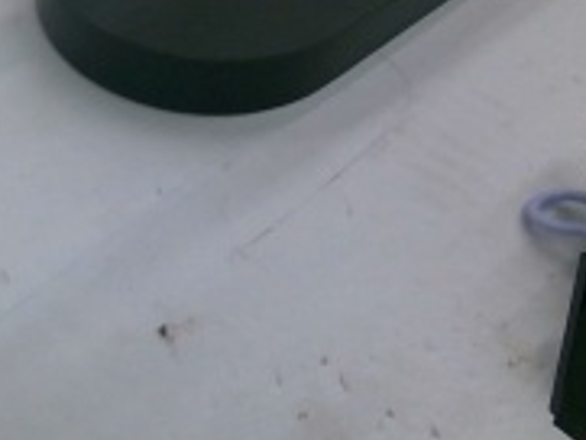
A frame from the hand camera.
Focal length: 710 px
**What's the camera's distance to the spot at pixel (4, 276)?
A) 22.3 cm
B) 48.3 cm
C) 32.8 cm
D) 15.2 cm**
A)

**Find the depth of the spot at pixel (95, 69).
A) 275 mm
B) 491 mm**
A)

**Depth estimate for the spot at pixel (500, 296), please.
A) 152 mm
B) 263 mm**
B)

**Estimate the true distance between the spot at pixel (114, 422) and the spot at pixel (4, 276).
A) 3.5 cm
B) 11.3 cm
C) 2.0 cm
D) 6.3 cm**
D)

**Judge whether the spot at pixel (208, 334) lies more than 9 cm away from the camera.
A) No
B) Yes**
B)

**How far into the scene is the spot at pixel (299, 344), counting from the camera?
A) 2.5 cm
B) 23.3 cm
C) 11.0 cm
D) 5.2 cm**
B)

